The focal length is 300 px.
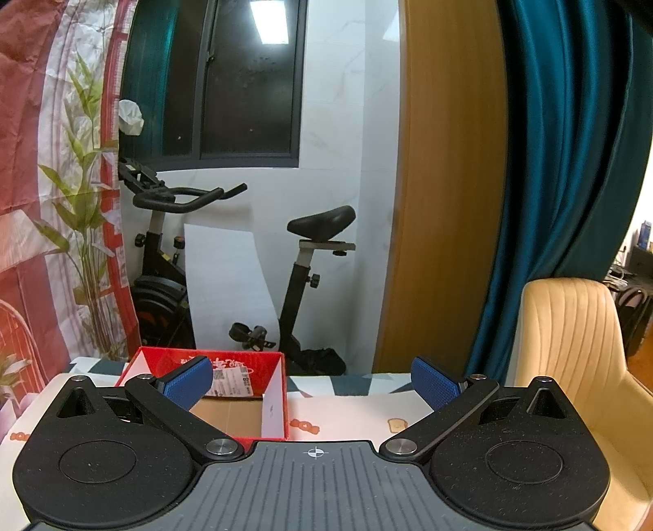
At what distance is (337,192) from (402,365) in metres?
0.803

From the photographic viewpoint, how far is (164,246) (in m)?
1.122

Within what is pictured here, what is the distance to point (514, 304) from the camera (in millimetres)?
729

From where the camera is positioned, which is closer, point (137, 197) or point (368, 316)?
point (137, 197)

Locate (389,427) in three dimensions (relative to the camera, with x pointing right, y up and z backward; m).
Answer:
(0.160, -0.293, -0.570)

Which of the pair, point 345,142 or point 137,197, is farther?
point 345,142

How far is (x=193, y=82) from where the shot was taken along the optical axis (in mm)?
1248

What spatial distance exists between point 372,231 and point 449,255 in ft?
1.186

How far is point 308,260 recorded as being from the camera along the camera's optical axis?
44.04 inches

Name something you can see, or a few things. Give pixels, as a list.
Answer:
- red box (274, 402)

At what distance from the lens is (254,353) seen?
59.3 centimetres

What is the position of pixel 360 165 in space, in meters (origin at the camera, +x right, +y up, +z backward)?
(0.214, 0.537, -1.272)

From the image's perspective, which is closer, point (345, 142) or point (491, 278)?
point (491, 278)

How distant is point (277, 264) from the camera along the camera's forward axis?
1.394m

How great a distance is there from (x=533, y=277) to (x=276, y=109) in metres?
1.320

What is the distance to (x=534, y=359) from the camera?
458 mm

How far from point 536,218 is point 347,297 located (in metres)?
0.986

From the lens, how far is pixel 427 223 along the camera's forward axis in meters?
0.751
